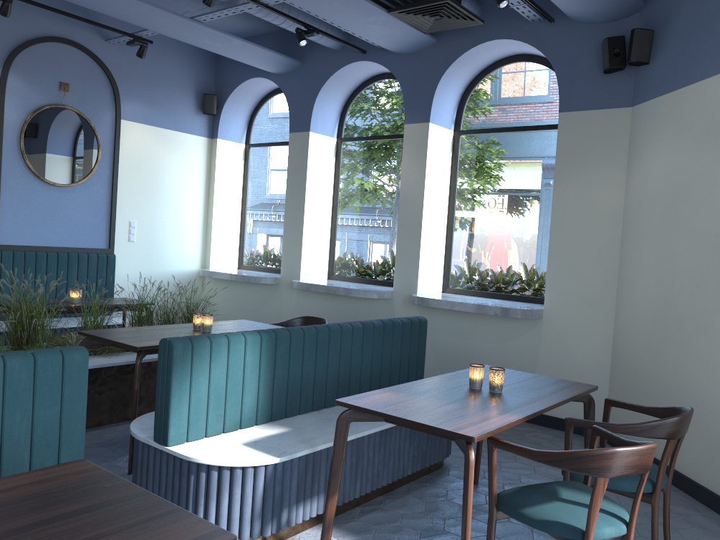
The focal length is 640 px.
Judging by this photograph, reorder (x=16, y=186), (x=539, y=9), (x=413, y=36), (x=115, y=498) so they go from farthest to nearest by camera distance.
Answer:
1. (x=16, y=186)
2. (x=413, y=36)
3. (x=539, y=9)
4. (x=115, y=498)

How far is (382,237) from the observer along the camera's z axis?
23.4ft

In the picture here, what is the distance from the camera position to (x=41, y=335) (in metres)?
4.61

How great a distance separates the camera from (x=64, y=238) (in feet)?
22.4

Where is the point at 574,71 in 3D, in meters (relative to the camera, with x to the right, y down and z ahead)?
(1.80, -1.67, 5.31)

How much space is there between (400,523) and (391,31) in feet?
14.0

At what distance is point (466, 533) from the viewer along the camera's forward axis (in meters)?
2.40

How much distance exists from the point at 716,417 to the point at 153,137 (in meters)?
6.42

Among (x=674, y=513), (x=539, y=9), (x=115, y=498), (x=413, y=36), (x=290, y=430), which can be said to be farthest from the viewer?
(x=413, y=36)

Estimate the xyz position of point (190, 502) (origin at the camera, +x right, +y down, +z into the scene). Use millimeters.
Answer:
(-770, 1054, 2887)

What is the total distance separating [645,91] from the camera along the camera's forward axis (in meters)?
4.84

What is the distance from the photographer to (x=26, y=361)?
94.9 inches

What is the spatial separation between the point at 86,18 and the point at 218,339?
4.66 metres

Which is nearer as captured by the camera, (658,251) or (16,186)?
(658,251)

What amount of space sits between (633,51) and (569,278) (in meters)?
1.83

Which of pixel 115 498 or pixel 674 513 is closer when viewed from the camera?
pixel 115 498

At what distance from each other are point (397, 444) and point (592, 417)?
110 cm

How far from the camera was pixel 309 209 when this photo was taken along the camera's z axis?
727 centimetres

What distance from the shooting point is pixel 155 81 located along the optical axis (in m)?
7.53

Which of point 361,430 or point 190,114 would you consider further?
point 190,114

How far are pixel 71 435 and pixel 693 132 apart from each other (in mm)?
4102

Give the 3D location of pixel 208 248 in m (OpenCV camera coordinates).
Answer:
(-1.96, -0.27, 8.25)

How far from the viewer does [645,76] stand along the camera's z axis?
4.86m
